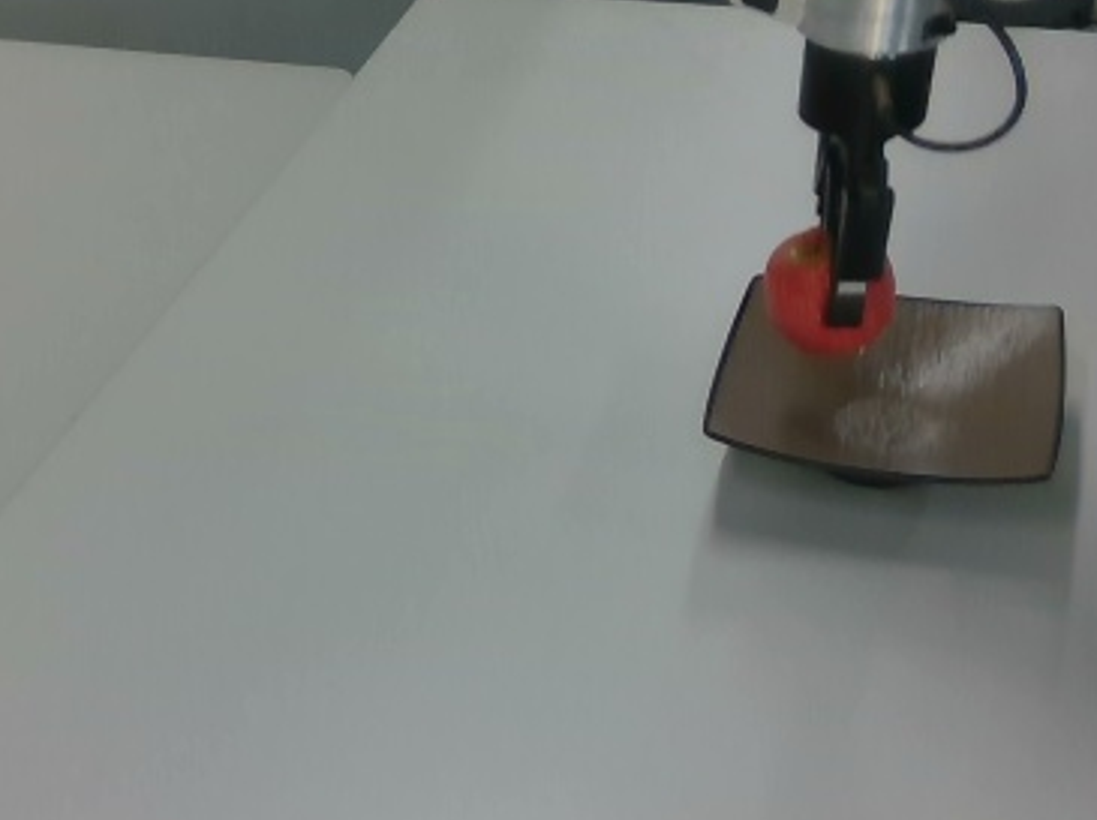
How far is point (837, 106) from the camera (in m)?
1.074
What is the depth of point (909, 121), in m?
1.077
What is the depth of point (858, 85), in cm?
106.1
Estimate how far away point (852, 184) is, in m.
1.091
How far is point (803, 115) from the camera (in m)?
1.100
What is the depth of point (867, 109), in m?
1.068
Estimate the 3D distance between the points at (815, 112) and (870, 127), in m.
0.033
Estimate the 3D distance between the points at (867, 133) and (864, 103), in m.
0.019
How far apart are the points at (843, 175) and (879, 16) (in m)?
0.106
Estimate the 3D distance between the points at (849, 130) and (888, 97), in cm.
2.9
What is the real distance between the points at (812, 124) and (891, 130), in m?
0.045
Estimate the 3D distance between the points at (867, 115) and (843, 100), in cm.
1.7
